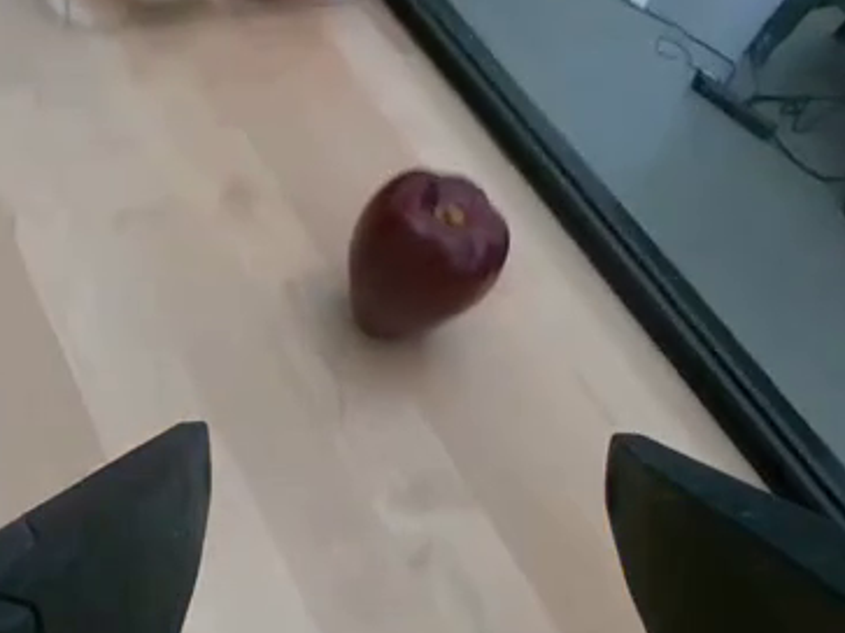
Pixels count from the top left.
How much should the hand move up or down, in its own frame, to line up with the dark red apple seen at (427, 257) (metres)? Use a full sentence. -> In the end effector's frame, the vertical correction needed to align with the dark red apple seen at (427, 257) is 0.032 m down.
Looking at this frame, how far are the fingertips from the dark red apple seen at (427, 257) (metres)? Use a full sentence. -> Right now, the dark red apple seen at (427, 257) is 0.223 m from the gripper tips.
